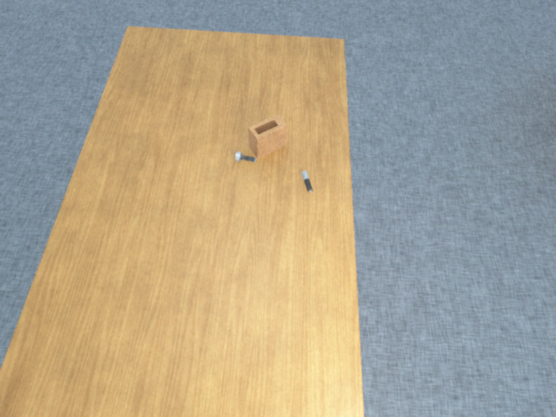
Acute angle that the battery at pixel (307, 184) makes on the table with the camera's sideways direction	76 degrees
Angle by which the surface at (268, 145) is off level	90 degrees
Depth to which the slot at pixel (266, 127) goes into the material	0.8 in
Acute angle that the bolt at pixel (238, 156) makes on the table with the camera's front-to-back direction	82 degrees
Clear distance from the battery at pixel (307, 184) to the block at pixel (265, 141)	2.9 in
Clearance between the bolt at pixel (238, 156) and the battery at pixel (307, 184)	3.5 in
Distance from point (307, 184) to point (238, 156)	5.5 in
